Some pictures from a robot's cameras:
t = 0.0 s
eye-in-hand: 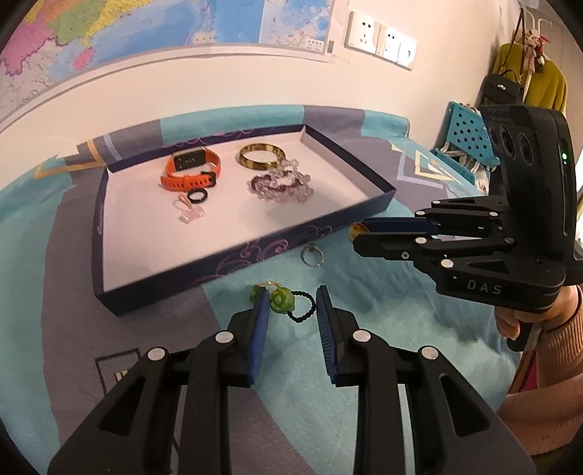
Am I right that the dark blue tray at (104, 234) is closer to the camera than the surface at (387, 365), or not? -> no
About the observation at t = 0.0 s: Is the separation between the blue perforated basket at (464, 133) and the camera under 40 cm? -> no
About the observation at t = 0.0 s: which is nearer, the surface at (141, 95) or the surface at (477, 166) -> the surface at (141, 95)
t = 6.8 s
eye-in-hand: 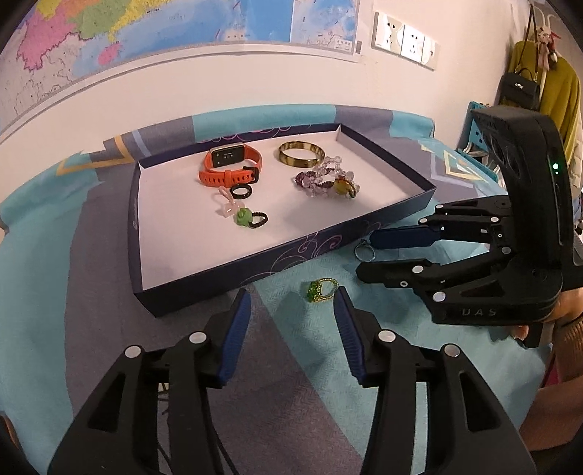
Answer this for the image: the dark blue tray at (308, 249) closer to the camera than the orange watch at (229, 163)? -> yes
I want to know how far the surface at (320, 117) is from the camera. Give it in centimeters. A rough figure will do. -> 36 cm
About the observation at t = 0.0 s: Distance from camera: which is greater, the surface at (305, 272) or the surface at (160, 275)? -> the surface at (305, 272)
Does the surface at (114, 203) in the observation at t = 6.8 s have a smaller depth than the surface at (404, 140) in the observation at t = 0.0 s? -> yes
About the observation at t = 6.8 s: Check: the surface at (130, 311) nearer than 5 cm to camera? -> no
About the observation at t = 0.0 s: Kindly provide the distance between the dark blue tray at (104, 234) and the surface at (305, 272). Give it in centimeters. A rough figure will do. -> 19 cm
